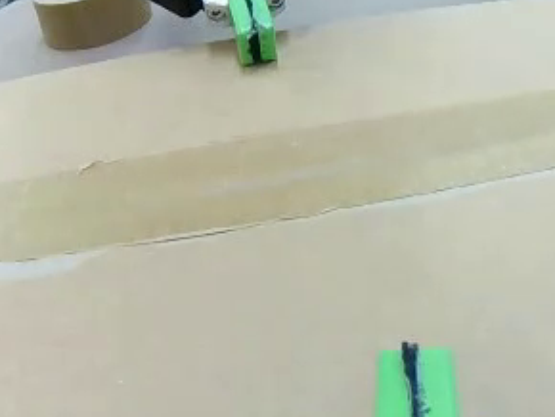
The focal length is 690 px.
Relative to the camera, the spot at pixel (31, 136) sits at a depth of 286 mm.
A straight line from the spot at pixel (94, 249) to the spot at pixel (517, 65) would be 188 mm long.
Relative to the camera, the spot at pixel (517, 65) sits at a depth of 281 mm.
The depth at the spot at pixel (400, 354) is 137 mm.
